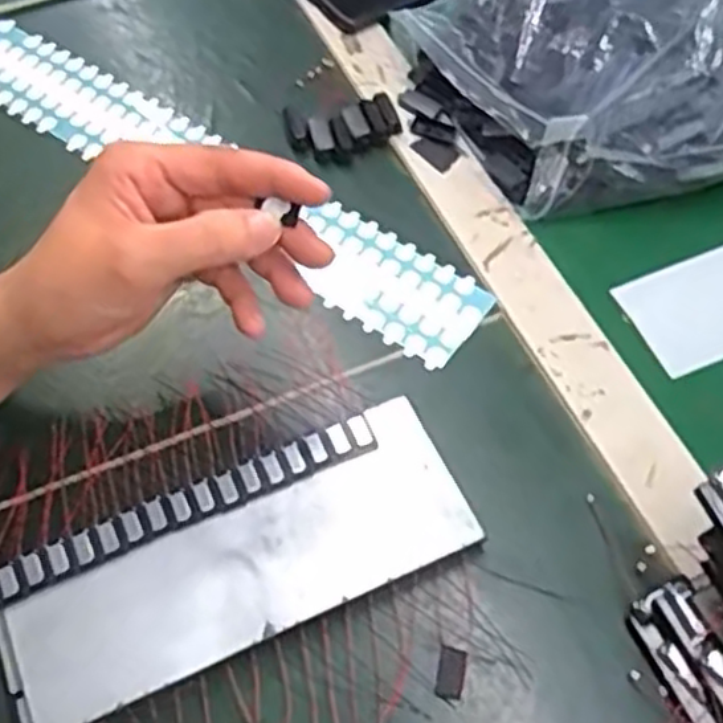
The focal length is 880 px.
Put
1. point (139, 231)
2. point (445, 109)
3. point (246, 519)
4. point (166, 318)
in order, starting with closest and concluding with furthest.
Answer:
point (139, 231)
point (246, 519)
point (166, 318)
point (445, 109)

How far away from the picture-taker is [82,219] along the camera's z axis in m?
0.36

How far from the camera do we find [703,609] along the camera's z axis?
35.2cm

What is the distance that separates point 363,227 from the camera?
0.50 m

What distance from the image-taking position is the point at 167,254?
0.34m

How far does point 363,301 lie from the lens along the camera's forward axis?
472mm

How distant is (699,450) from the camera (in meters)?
0.42

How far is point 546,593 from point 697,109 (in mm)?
284

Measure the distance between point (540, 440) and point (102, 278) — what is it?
21.8 cm

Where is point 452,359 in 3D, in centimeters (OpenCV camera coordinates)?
(4.7, -0.1, 45.6)

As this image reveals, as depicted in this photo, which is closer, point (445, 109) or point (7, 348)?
point (7, 348)

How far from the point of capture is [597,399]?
0.44m

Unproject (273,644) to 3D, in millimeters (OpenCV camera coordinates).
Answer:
(-37, 118, 367)

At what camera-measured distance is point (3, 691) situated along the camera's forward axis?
0.36 metres

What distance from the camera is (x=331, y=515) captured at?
394 millimetres

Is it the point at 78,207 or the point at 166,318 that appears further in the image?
the point at 166,318

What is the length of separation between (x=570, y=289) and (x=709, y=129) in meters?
0.12

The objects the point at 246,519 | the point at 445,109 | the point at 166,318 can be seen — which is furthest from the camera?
the point at 445,109

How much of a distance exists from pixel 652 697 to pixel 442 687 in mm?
86

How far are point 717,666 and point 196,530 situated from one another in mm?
223

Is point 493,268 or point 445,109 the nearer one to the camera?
point 493,268

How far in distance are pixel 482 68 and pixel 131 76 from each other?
221 millimetres

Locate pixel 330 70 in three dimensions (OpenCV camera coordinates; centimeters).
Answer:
(-2.0, -18.6, 57.0)
